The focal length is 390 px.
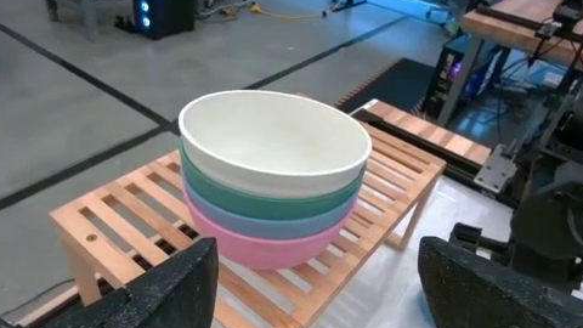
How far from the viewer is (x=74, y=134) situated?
2.275 meters

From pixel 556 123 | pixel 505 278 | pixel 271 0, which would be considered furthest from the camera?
pixel 271 0

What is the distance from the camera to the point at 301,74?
327.2 centimetres

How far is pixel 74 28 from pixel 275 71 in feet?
6.150

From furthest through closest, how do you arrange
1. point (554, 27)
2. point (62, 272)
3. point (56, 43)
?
point (56, 43) > point (554, 27) > point (62, 272)

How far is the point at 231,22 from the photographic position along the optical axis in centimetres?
409.3

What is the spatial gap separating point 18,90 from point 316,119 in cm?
289.4

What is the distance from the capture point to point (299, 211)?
0.270m

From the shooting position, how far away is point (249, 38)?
3810 millimetres

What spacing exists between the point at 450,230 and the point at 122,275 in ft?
1.847

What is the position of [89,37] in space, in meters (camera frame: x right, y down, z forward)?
(-1.739, -1.087, 3.396)

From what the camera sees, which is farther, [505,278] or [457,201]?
[457,201]

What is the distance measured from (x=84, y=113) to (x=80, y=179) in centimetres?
66.7

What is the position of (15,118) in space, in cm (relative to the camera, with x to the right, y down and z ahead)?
(-164.9, -27.1, 231.5)

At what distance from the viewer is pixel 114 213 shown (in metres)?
0.376

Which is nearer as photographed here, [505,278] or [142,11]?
[505,278]

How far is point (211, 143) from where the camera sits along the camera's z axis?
33.9 centimetres

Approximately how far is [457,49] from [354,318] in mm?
2638

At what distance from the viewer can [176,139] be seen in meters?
2.361

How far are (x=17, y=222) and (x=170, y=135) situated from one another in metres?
0.950

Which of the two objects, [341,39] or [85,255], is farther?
[341,39]

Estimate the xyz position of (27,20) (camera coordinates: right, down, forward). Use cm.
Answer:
(-236.9, -128.7, 353.0)

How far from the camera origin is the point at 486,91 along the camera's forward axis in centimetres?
290.5
